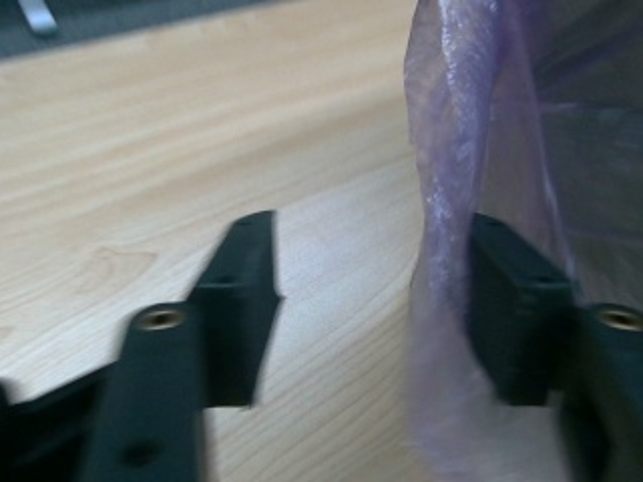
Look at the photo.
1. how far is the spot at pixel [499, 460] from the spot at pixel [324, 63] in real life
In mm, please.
280 millimetres
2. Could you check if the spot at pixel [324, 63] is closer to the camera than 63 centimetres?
yes
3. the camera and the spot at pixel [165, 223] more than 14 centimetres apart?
yes
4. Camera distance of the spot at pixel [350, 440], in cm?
17.9 centimetres
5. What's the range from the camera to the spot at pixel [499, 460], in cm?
18.0 centimetres
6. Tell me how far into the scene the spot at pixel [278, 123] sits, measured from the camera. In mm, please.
282 millimetres
